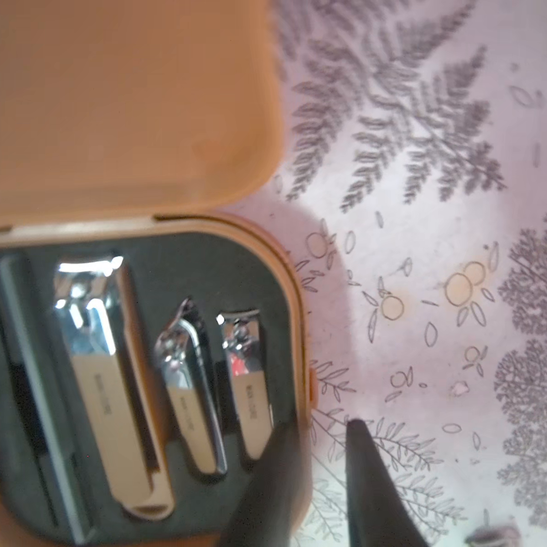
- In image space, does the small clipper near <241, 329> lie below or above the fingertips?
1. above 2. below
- 1
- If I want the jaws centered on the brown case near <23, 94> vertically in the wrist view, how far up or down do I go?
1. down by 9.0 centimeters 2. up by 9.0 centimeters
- 2
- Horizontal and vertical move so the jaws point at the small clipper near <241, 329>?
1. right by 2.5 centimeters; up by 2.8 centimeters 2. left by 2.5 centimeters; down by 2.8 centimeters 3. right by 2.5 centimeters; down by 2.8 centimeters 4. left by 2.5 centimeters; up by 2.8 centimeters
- 4
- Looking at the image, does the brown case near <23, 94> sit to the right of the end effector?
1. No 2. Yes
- 1
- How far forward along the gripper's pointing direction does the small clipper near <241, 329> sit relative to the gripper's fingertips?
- 1.8 centimeters
